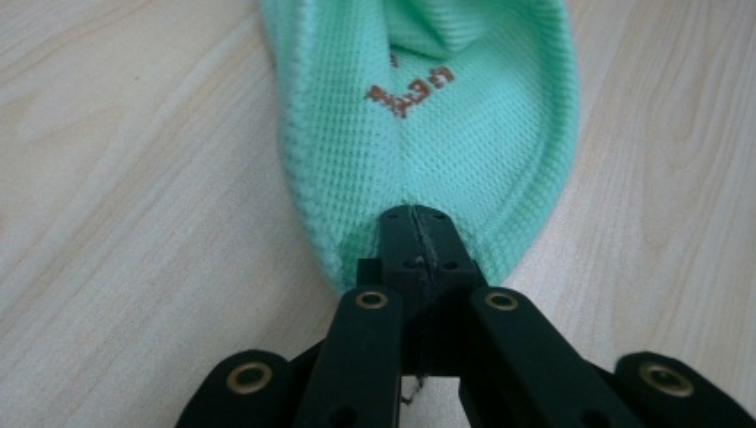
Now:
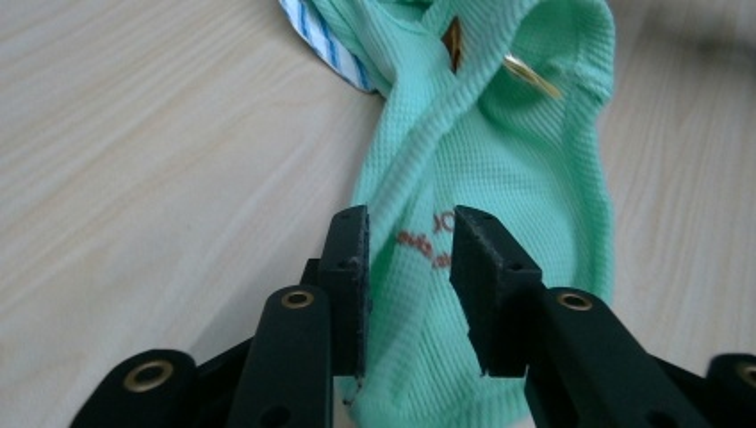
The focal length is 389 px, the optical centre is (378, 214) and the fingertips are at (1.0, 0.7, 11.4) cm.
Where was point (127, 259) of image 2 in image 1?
[59, 111]
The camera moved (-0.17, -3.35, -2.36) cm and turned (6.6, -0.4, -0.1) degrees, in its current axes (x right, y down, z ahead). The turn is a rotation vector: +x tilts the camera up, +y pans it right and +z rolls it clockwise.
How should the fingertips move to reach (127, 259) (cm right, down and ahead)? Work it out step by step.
Match in image 1: (59, 111)
Lens distortion: small
Without the rotation = (59, 111) rotated by (-6.6, 0.4, 0.1) degrees = (71, 158)
Shift in y = 158 - 259 = -101 px
Pixels from centre = 158 - 214 = -56 px
Depth = (focal length × move down - pixels from centre × move ahead) / shift = (389 × (-3.35) - (-56) × (-2.36)) / (-101) = (-1303.15 - 132.16) / (-101) = -1435.31 / (-101) = 14.2 cm
Right of the camera = (x - centre x) × depth / focal length = (127 - 378) × 14.2 / 389 = -9.2 cm
Down from the camera = (y - centre y) × depth / focal length = (259 - 214) × 14.2 / 389 = 1.6 cm
Offset = (right, down, depth) - fingertips = (-9.2, 1.6, 14.2) - (1.0, 0.7, 11.4) = (-10.2, 0.9, 2.8) cm
Would closing now pinch that exact spot? no
